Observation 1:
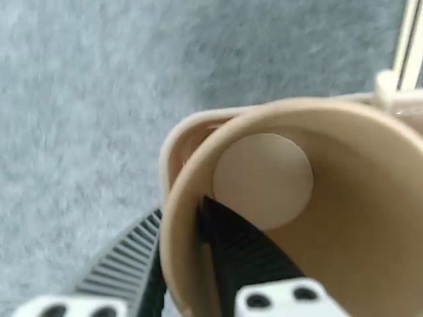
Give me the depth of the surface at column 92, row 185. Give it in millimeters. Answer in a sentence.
The surface at column 92, row 185 sits 236 millimetres from the camera.

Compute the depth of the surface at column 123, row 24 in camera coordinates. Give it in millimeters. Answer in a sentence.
Looking through the camera, the surface at column 123, row 24 is about 211 millimetres away.

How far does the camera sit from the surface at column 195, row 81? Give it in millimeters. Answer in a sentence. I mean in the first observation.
The z-distance from the camera to the surface at column 195, row 81 is 213 millimetres.

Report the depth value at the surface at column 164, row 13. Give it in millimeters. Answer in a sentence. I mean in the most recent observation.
Looking through the camera, the surface at column 164, row 13 is about 208 millimetres away.

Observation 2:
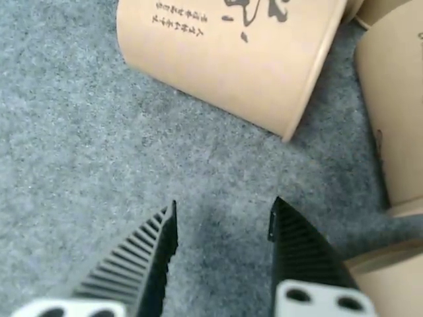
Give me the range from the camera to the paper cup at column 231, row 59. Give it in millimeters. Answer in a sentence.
The distance between the camera and the paper cup at column 231, row 59 comes out to 125 millimetres.

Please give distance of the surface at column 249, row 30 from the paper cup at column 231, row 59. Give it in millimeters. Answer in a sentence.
Measured in 3D, the distance from the surface at column 249, row 30 to the paper cup at column 231, row 59 is 13 millimetres.

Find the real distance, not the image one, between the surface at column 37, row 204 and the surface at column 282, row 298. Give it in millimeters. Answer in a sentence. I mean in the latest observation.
The Euclidean distance from the surface at column 37, row 204 to the surface at column 282, row 298 measures 166 millimetres.

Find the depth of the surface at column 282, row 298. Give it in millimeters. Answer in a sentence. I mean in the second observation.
The photo places the surface at column 282, row 298 at a depth of 72 millimetres.

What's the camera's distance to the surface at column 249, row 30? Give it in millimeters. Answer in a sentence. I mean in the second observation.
Relative to the camera, the surface at column 249, row 30 sits at a depth of 118 millimetres.

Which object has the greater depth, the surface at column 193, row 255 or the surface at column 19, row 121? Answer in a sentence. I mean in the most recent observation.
Of the surface at column 193, row 255 and the surface at column 19, row 121, the camera is farther from the surface at column 19, row 121.

